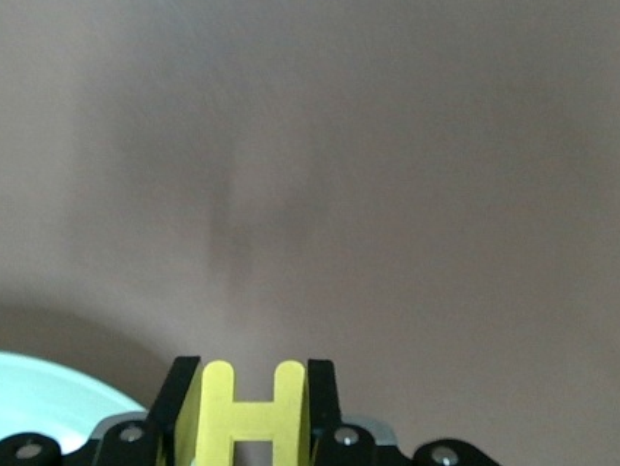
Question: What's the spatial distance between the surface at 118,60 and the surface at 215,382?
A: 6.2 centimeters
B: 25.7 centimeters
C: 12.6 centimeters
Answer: C: 12.6 centimeters

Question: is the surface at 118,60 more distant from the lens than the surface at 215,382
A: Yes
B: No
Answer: A: Yes

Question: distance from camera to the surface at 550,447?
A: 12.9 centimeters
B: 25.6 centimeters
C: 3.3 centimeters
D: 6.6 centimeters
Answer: B: 25.6 centimeters

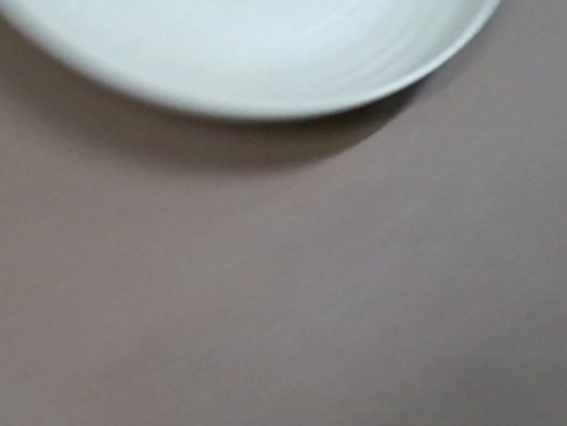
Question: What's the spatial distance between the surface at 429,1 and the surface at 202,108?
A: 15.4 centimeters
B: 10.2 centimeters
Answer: B: 10.2 centimeters

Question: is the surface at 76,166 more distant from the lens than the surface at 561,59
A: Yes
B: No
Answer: B: No

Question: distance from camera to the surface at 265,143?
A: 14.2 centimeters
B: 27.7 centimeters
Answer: B: 27.7 centimeters

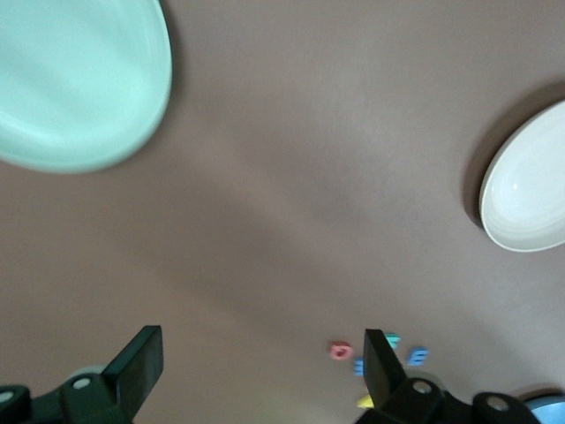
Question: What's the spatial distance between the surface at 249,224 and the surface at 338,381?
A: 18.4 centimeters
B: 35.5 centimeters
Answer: B: 35.5 centimeters

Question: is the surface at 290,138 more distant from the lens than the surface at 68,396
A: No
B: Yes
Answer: B: Yes

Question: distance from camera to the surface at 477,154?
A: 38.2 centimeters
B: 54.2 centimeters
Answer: A: 38.2 centimeters

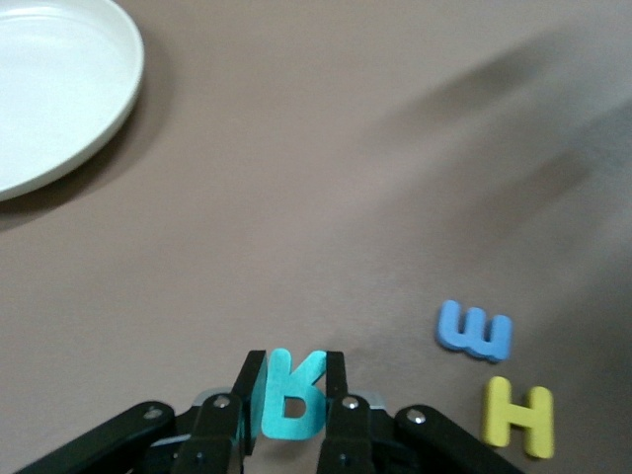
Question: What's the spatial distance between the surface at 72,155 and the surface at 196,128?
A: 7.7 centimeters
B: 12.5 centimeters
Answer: A: 7.7 centimeters

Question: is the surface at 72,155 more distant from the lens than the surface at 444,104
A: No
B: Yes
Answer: A: No

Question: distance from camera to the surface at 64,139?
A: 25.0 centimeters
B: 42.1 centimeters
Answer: A: 25.0 centimeters

